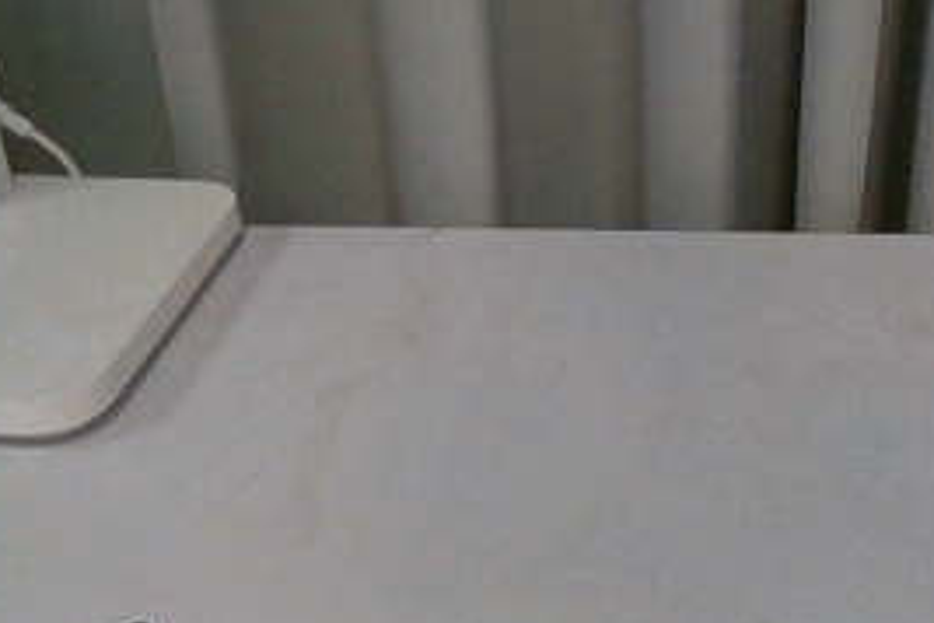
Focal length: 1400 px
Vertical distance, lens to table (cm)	23.9
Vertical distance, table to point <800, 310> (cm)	0.0
